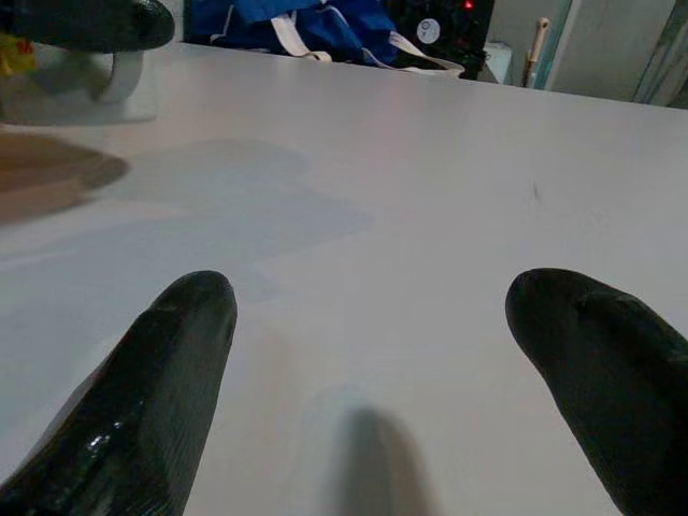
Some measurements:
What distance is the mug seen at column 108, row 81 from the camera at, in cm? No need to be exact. approx. 20 centimetres
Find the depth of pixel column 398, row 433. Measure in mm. approx. 124 millimetres
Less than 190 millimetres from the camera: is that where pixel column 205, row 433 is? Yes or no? yes
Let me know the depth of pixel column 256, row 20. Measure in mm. approx. 740 millimetres
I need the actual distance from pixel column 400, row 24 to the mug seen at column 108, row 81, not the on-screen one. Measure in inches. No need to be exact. approx. 32 inches
